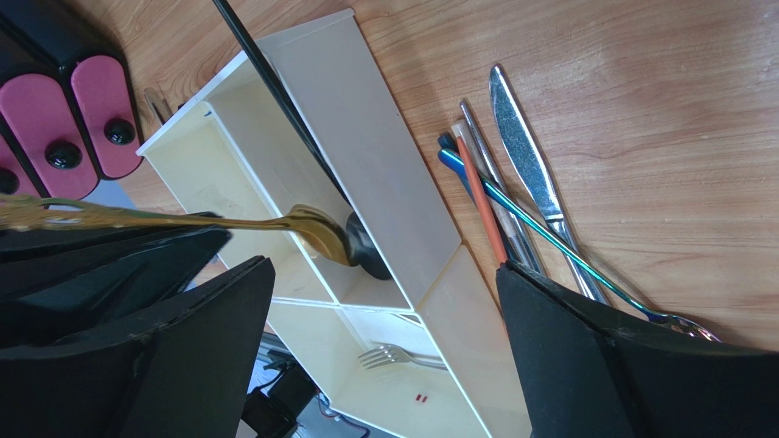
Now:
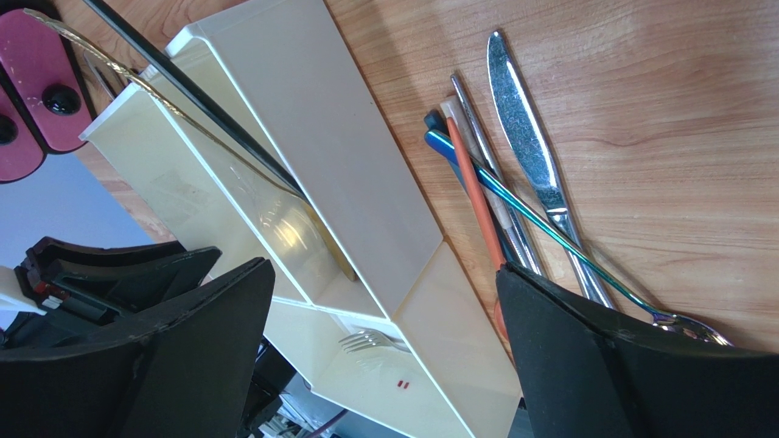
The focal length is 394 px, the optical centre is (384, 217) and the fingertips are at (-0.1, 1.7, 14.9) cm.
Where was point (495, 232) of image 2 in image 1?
[501, 239]
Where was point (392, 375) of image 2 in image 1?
[411, 389]
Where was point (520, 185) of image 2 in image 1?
[522, 196]
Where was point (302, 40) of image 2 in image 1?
[344, 71]
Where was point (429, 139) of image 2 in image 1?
[442, 157]
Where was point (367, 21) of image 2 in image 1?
[395, 58]
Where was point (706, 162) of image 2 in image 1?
[675, 170]
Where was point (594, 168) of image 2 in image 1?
[583, 179]
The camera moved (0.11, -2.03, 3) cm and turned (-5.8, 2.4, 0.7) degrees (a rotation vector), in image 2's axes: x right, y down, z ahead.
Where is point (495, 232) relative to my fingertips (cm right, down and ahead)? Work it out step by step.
Match in image 1: (501, 239)
Lens distortion: small
Without the rotation = (501, 239) rotated by (5.8, -2.4, -0.7) degrees = (483, 198)
Parallax in y = 198 - 232 = -34 px
Pixels from centre = 198 - 217 = -19 px
Depth = (focal length * move down - pixels from centre * move ahead) / parallax = (394 * (-2.03) - (-19) * 3) / (-34) = (-799.82 - (-57)) / (-34) = -742.82 / (-34) = 21.8 cm
Right of the camera = (x - centre x) * depth / focal length = (495 - 384) * 21.8 / 394 = 6.1 cm
Down from the camera = (y - centre y) * depth / focal length = (232 - 217) * 21.8 / 394 = 0.8 cm
From the fingertips = (right, down, depth) - fingertips = (6.1, 0.8, 21.8) - (-0.1, 1.7, 14.9) = (6.2, -0.9, 6.9) cm
Between the fingers? no
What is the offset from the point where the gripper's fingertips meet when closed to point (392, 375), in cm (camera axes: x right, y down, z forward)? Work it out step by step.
Match in image 1: (411, 389)
Lens distortion: small
Without the rotation = (411, 389) rotated by (5.8, -2.4, -0.7) degrees = (396, 343)
Parallax in y = 343 - 375 = -32 px
Pixels from centre = 343 - 217 = 126 px
Depth = (focal length * move down - pixels from centre * move ahead) / parallax = (394 * (-2.03) - 126 * 3) / (-32) = (-799.82 - 378) / (-32) = -1177.82 / (-32) = 36.8 cm
Right of the camera = (x - centre x) * depth / focal length = (392 - 384) * 36.8 / 394 = 0.7 cm
Down from the camera = (y - centre y) * depth / focal length = (375 - 217) * 36.8 / 394 = 14.8 cm
From the fingertips = (right, down, depth) - fingertips = (0.7, 14.8, 36.8) - (-0.1, 1.7, 14.9) = (0.8, 13.1, 21.9) cm
Between the fingers? no
